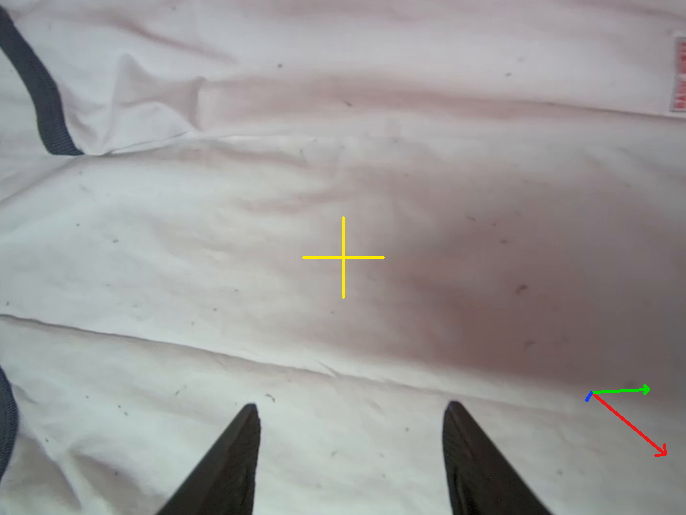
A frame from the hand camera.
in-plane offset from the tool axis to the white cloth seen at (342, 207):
left 0.1 cm, then up 2.2 cm
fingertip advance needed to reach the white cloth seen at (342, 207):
10.4 cm
